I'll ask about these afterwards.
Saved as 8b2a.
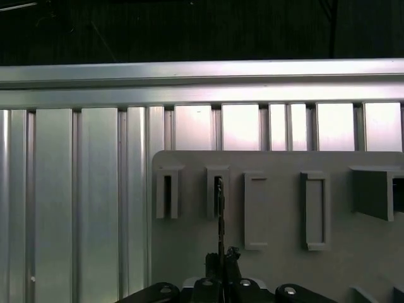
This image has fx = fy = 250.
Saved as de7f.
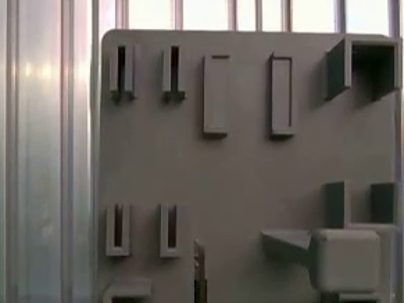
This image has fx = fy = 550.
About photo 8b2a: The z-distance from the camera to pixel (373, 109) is 8 inches.
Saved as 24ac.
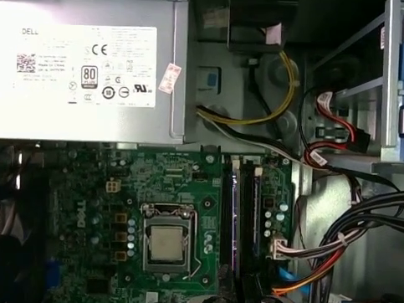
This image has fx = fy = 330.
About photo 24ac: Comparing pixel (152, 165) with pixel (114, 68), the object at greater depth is pixel (152, 165).
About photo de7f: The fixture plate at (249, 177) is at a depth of 15 inches.
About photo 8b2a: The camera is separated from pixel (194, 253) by 8 inches.
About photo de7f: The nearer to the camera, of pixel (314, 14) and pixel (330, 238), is pixel (330, 238).
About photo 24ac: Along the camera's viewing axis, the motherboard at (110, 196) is 13 inches out.
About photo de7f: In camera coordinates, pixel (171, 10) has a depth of 16 inches.
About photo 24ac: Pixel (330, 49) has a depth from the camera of 12 inches.
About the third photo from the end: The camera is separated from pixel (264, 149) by 8 inches.
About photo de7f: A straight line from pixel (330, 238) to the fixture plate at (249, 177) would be 6 inches long.
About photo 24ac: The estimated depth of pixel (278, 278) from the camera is 11 inches.
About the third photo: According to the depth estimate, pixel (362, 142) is 9 inches from the camera.
